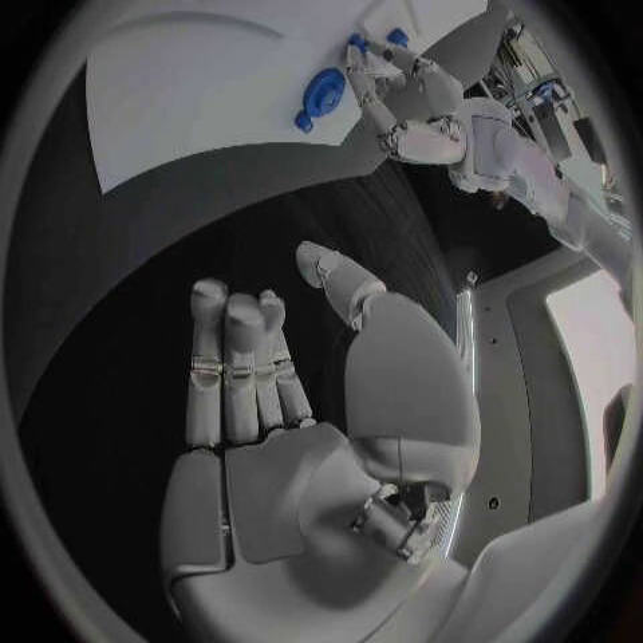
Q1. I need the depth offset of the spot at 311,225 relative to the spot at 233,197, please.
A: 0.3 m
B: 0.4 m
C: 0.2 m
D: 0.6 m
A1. D

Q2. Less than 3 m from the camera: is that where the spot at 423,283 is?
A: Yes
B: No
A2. A

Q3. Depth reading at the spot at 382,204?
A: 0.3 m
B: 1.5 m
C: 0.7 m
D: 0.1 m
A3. B

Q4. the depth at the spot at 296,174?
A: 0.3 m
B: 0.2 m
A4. A

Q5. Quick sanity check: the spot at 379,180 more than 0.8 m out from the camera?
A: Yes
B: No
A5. A

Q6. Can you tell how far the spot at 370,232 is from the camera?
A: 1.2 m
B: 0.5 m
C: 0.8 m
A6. A

